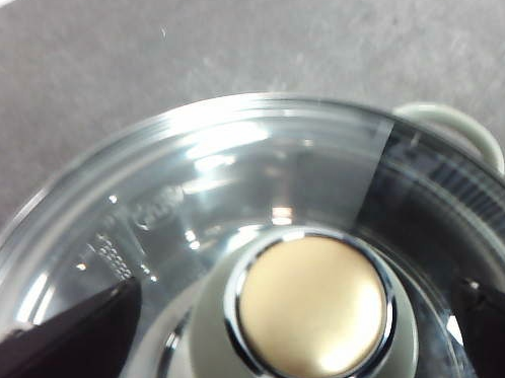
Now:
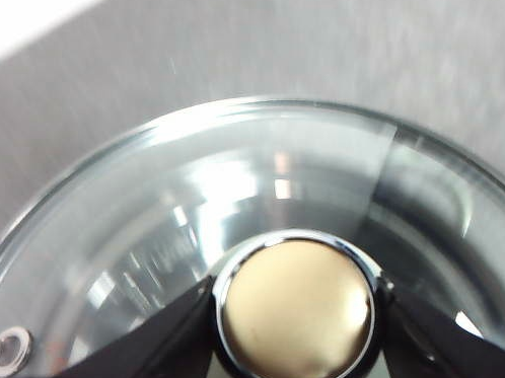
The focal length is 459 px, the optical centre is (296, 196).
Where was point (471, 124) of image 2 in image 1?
[485, 96]
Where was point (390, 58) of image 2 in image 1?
[398, 28]
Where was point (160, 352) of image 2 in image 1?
on the gripper
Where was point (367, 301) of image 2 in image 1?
moved
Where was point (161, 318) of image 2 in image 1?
on the gripper
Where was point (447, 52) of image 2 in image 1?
[458, 23]
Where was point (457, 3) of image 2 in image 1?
out of view
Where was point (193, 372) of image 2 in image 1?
on the gripper
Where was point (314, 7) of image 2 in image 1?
out of view
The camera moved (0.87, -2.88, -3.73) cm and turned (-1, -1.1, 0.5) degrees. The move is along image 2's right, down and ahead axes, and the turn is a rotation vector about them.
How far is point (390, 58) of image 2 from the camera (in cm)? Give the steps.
Same point in image 1: (398, 28)
Lens distortion: small
With the camera's turn undone = (398, 28) rotated by (1, 1.1, -0.5) degrees = (406, 17)
Disparity in y = 17 - 58 = -41 px
Pixels from centre = 17 - 196 = -179 px
Depth = (focal length × move down - pixels from centre × move ahead) / disparity = (459 × (-2.88) - (-179) × (-3.73)) / (-41) = (-1321.92 - 667.67) / (-41) = -1989.59 / (-41) = 48.5 cm
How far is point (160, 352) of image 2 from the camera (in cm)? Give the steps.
Same point in image 1: it moves with the camera, so can't triangulate
Depth by eye ≈ 8.7 cm
